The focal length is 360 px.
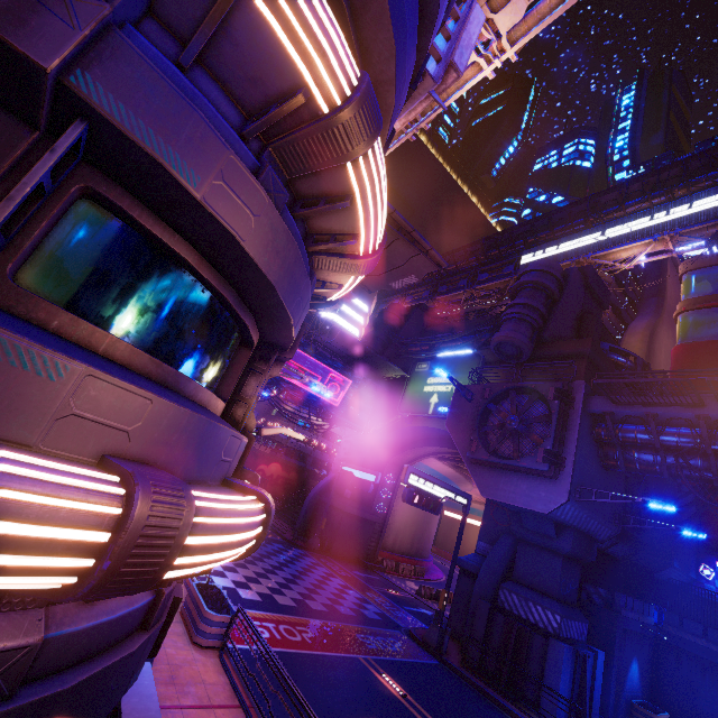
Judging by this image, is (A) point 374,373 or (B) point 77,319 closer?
(B) point 77,319

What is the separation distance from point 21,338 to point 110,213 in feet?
5.25

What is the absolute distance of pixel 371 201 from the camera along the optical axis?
4.95m

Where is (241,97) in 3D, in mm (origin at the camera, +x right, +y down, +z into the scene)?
(-1244, -2779, 3809)

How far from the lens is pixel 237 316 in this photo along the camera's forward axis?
15.8ft

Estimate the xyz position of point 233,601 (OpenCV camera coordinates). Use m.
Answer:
(-4.92, 9.55, 14.12)

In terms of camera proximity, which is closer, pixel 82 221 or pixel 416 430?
pixel 82 221

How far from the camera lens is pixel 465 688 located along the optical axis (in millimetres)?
14398

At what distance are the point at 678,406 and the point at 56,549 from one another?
60.2 feet

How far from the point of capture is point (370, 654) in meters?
14.1

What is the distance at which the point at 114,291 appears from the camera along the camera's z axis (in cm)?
343

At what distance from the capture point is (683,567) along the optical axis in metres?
23.2

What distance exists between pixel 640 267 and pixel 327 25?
68.6 m

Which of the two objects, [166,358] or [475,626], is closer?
[166,358]

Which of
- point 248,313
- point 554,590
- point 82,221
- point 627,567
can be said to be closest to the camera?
point 82,221

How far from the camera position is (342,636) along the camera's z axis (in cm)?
1481

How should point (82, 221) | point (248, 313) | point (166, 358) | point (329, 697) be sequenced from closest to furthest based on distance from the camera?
point (82, 221), point (166, 358), point (248, 313), point (329, 697)

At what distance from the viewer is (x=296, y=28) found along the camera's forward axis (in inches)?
131

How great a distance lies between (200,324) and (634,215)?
5142 cm

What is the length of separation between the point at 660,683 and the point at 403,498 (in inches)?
717

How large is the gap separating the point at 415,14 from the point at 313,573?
84.8 ft

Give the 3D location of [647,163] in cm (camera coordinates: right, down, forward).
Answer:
(5819, -3943, 7231)

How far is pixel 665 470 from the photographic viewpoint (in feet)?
49.2
